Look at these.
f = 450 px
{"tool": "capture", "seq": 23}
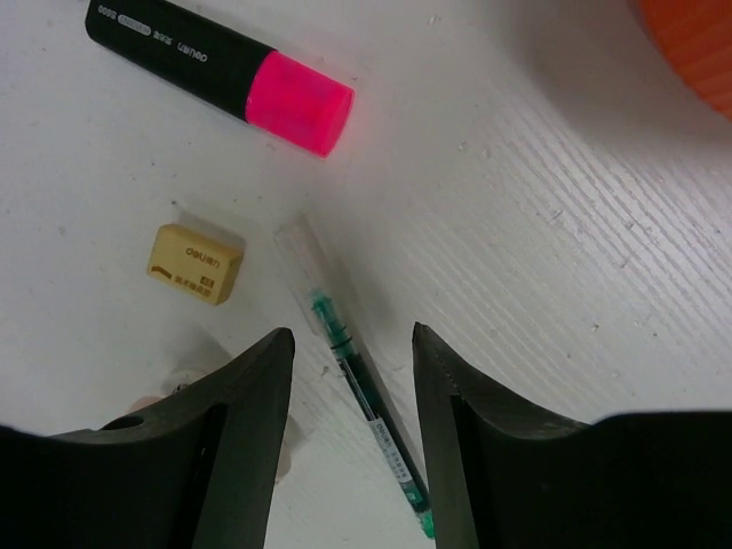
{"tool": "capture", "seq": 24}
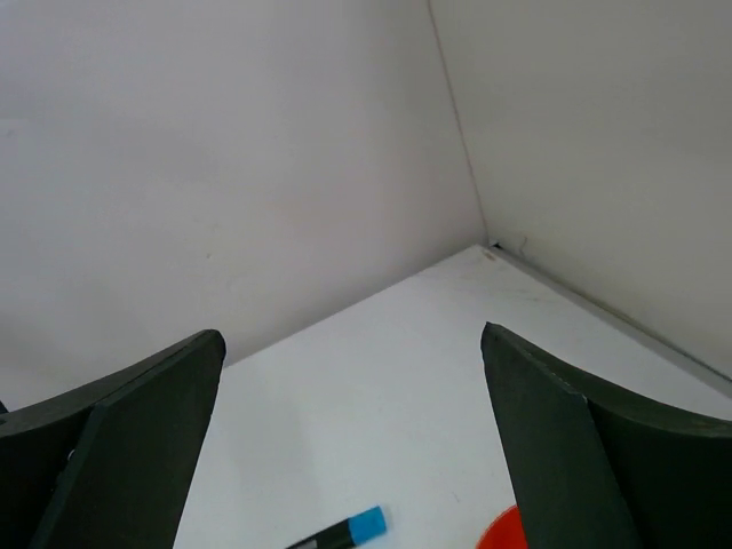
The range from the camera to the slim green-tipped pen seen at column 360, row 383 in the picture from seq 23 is 17.9 centimetres.
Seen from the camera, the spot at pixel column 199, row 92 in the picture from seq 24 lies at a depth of 60.9 centimetres.
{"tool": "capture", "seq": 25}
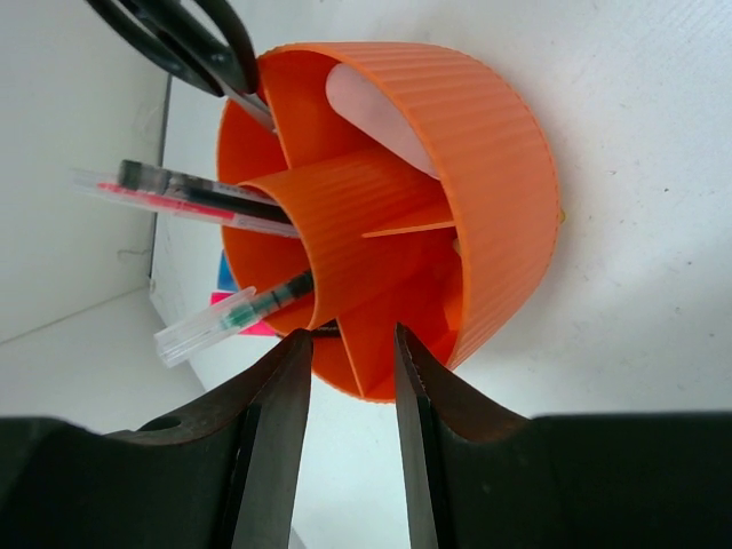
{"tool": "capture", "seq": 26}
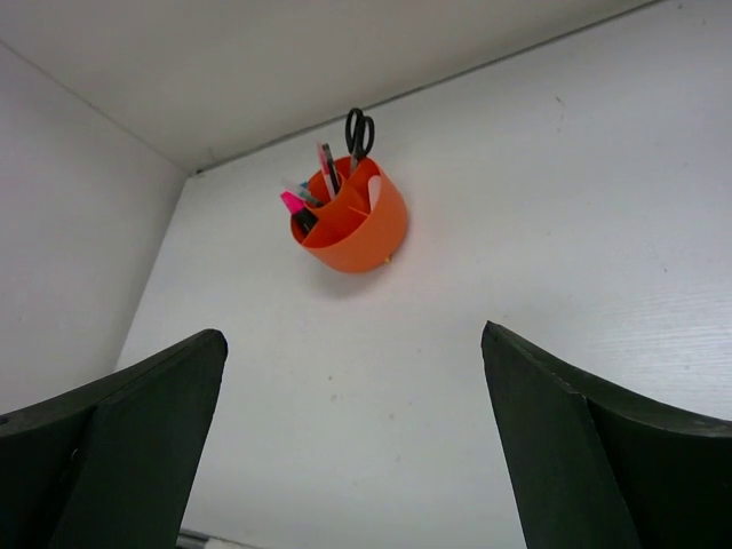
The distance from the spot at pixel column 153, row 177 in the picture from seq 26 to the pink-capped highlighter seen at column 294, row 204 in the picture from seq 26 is 59.3 centimetres.
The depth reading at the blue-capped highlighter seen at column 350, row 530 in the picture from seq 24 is 42.3 centimetres.
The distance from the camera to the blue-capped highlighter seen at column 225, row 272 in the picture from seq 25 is 21.3 centimetres.
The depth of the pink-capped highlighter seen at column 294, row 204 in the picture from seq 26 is 61.4 centimetres.
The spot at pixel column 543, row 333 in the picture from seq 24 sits 57.2 centimetres from the camera.
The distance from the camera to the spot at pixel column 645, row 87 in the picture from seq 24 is 39.2 centimetres.
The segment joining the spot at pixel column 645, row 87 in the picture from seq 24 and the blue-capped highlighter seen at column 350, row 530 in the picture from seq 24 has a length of 48.2 centimetres.
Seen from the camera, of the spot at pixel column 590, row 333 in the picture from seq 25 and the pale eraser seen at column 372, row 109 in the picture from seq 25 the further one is the spot at pixel column 590, row 333 in the picture from seq 25.
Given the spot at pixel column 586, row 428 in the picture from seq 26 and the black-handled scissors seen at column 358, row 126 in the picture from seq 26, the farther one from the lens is the black-handled scissors seen at column 358, row 126 in the picture from seq 26.
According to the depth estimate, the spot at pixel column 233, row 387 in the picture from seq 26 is 68.1 centimetres from the camera.
